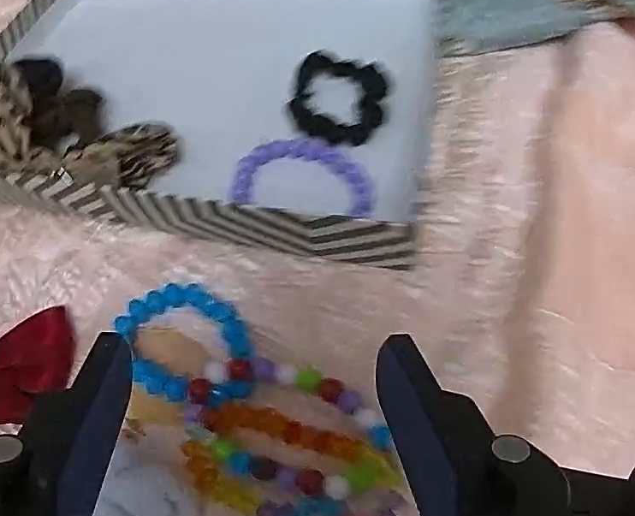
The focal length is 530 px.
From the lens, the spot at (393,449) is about 0.178 m away.
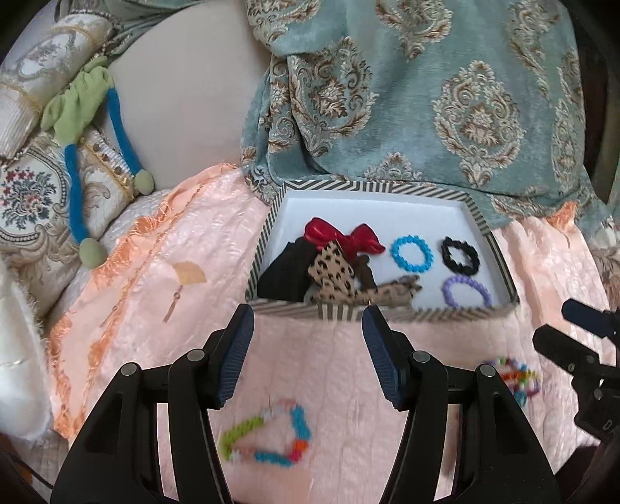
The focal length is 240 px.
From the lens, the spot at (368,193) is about 0.378 m away.
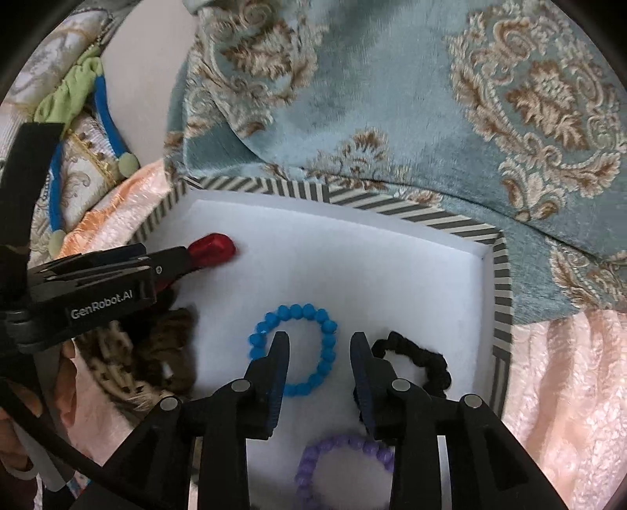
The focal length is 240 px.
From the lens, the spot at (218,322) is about 0.170 m away.
